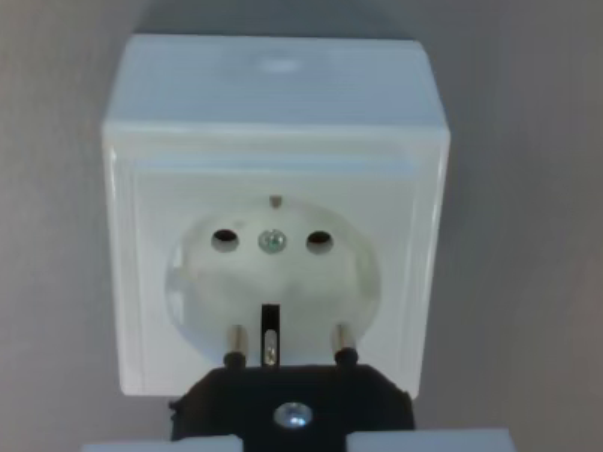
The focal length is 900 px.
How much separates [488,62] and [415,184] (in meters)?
0.05

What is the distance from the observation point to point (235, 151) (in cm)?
15.7

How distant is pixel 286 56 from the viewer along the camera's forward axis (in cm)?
18.7

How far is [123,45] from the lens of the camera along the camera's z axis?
0.645ft

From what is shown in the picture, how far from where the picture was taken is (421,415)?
250 mm

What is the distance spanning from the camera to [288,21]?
0.640 feet

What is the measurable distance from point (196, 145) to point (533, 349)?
12.3 cm

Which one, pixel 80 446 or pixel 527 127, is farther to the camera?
pixel 80 446

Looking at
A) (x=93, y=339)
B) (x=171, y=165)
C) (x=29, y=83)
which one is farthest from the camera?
(x=93, y=339)

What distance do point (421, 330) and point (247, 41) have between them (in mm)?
70

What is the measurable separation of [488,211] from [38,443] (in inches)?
5.40

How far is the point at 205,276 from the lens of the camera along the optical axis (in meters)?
0.18

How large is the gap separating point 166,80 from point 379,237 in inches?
1.99

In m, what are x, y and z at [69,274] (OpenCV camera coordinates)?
(-0.057, 0.012, 0.225)

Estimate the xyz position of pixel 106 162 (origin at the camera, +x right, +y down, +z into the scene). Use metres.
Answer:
(-0.034, -0.011, 0.159)

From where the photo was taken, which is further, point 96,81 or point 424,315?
point 96,81

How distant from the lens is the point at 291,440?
114 mm

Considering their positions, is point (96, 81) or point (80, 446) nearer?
point (96, 81)

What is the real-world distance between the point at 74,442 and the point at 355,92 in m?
0.14

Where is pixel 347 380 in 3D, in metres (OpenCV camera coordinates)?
(0.006, 0.021, 0.125)

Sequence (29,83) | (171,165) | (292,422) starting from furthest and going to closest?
(29,83) → (171,165) → (292,422)

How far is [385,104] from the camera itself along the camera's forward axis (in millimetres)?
168

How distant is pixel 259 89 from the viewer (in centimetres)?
17.2
